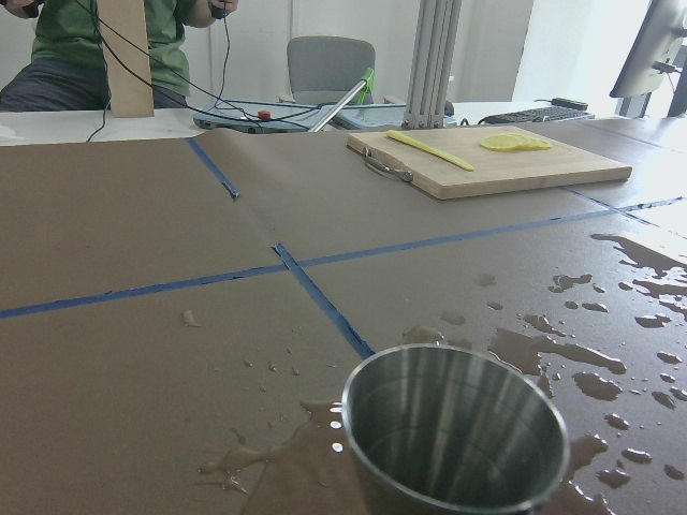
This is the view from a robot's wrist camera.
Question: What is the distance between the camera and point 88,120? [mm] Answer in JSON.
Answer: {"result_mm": 1152}

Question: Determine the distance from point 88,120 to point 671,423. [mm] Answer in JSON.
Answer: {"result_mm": 1240}

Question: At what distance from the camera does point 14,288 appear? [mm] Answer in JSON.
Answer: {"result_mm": 343}

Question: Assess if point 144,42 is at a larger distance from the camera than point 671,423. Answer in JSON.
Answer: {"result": true}

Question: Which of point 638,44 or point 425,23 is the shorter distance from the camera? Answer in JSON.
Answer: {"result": "point 425,23"}

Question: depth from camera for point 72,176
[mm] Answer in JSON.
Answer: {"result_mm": 539}

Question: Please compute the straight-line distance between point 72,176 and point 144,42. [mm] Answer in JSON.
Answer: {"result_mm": 755}

